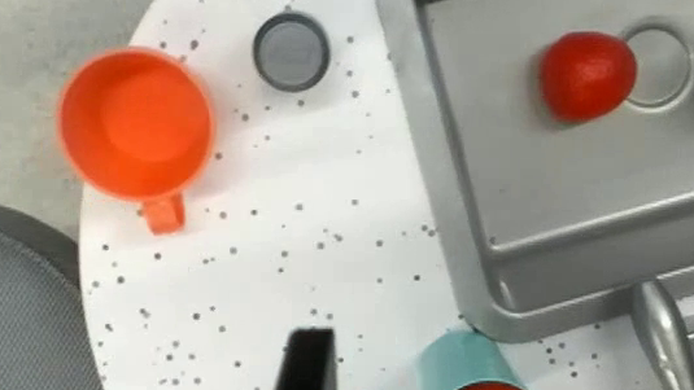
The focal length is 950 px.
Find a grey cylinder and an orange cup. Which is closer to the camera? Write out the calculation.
Grey cylinder: at (289, 52), depth ≈ 33.7 cm
Orange cup: at (136, 125), depth ≈ 38.5 cm
Depths: 33.7 < 38.5
Closer: grey cylinder
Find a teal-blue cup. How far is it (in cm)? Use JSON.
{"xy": [462, 359], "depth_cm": 39.6}
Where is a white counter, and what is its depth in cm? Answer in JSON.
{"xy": [296, 277], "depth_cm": 41.4}
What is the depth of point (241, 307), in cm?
41.6
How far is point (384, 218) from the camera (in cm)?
40.9
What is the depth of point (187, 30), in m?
0.382
